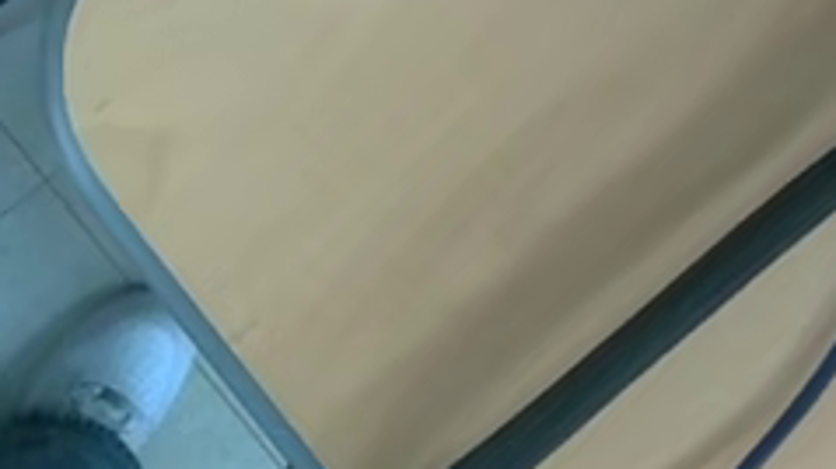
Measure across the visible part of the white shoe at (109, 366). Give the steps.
True size ≈ 10.9 cm
Endpoints: (63, 336), (171, 408)
Apparent size = √((171 - 63)² + (408 - 336)²) = 130 px
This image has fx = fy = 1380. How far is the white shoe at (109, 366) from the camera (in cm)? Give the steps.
Depth = focal length · true size / apparent size = 1380 · 10.9 / 130 = 115.7 cm
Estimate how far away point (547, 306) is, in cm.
39.3
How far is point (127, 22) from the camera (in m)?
0.372
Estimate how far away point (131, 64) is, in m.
0.375
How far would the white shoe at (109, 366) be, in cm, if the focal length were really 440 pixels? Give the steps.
Depth = focal length · true size / apparent size = 440 · 10.9 / 130 = 36.9 cm
